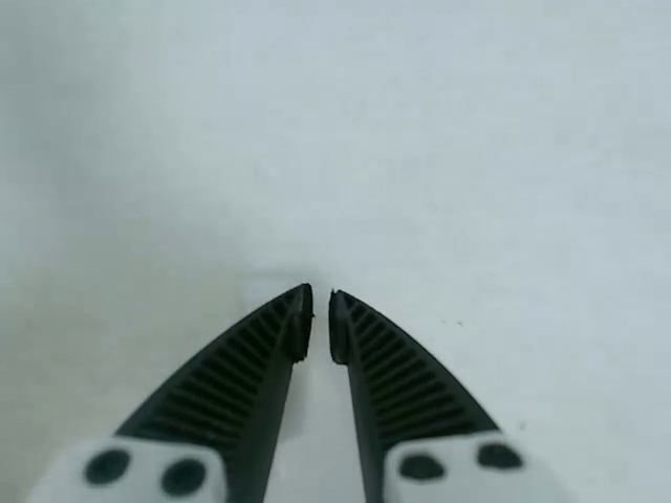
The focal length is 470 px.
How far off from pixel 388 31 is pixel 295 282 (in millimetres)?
73

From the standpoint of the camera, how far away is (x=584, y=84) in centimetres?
12.5

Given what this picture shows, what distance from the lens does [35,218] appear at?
13.7 centimetres

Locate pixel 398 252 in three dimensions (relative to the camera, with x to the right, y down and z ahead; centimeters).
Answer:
(1.6, 0.0, 13.7)

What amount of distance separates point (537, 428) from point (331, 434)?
2.54 inches

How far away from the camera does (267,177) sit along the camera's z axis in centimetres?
13.3

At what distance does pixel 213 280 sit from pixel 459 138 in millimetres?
81

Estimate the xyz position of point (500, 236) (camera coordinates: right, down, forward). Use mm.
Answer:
(45, -4, 135)

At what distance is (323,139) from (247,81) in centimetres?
2.5

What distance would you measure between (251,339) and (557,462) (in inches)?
4.34

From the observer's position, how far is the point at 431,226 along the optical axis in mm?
136

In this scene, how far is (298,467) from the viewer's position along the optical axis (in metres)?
0.148

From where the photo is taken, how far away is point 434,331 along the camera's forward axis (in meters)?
0.142

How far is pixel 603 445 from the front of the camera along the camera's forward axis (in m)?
0.150

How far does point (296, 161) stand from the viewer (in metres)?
0.132

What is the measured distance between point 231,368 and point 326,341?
0.150 feet

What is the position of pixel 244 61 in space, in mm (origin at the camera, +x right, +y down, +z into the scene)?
(-26, -50, 123)

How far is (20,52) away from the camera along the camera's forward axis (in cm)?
12.4
